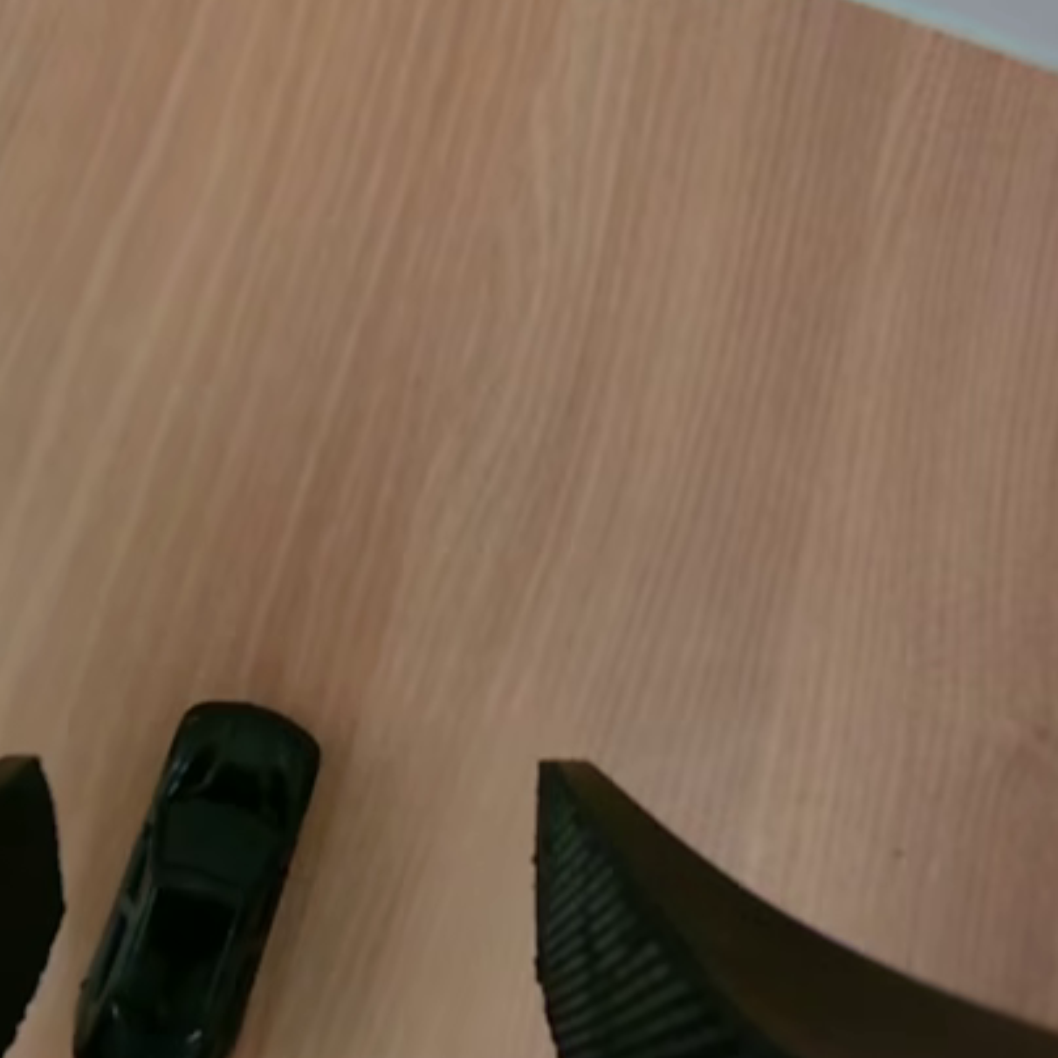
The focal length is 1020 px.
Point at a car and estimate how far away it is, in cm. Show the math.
Position in the image: (195, 902)
Opposite edges: (122, 880), (269, 928)
Span in the image = sqrt((269 - 122)^2 + (928 - 880)^2) = 155 px
Real span ≈ 2.7 cm
Depth = focal length * real span / span in the image = 1020 * 2.7 / 155 = 17.8 cm
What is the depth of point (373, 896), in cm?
19.7
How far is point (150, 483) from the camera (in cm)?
20.5
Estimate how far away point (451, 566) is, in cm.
21.0
